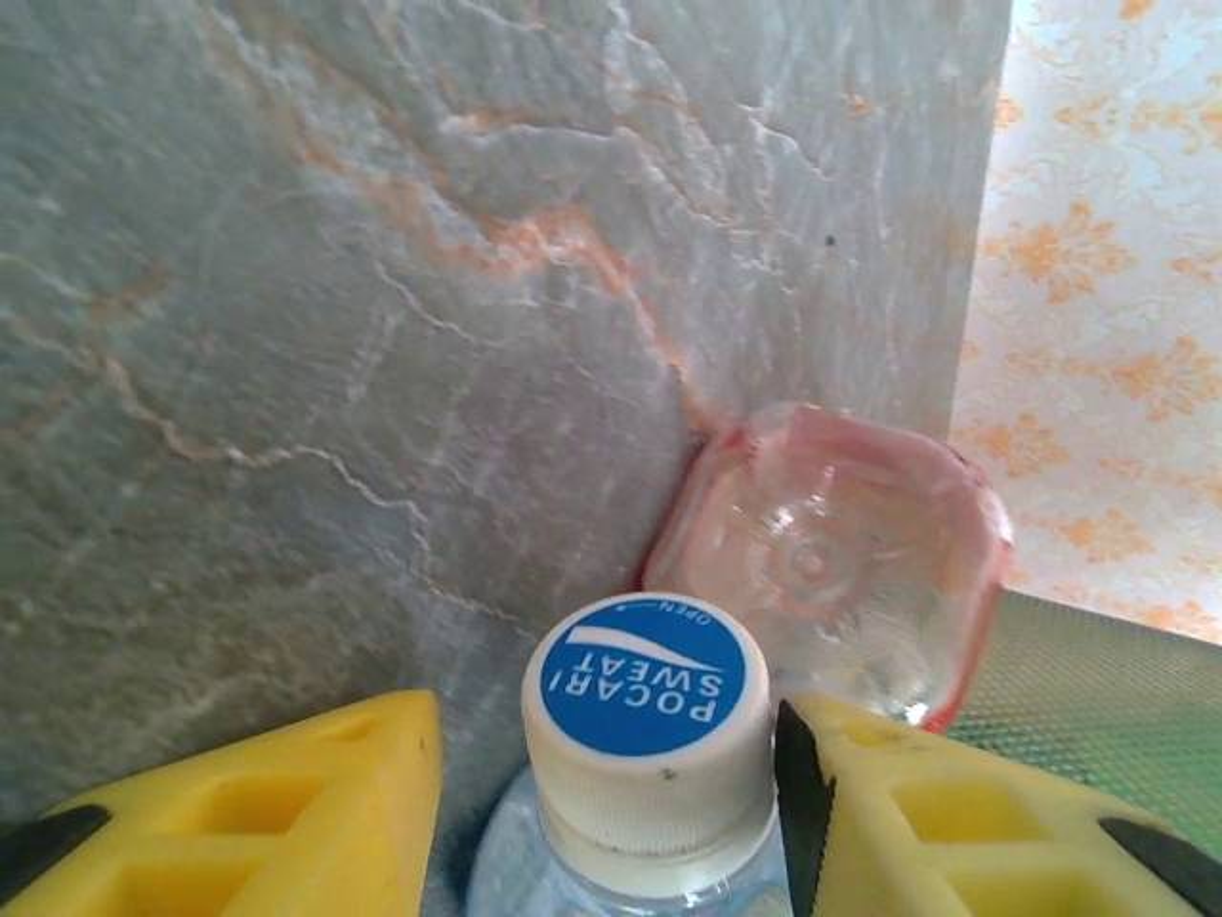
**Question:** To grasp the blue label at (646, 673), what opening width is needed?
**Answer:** 2.4 centimetres.

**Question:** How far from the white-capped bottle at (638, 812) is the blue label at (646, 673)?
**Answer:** 1.5 centimetres.

